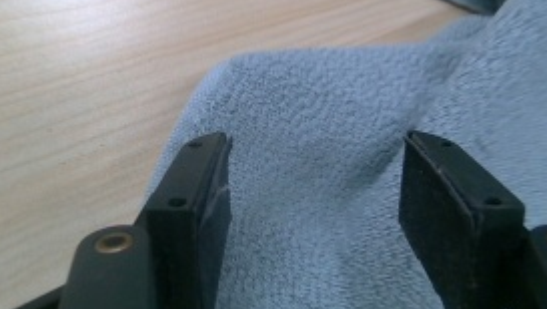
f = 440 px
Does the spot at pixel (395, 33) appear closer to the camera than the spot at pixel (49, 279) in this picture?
No
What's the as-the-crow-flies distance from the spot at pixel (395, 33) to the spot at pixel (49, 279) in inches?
7.5
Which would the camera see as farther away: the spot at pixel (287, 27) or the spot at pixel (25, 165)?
spot at pixel (287, 27)
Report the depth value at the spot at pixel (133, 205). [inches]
5.4
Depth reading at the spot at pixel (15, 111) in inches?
5.7
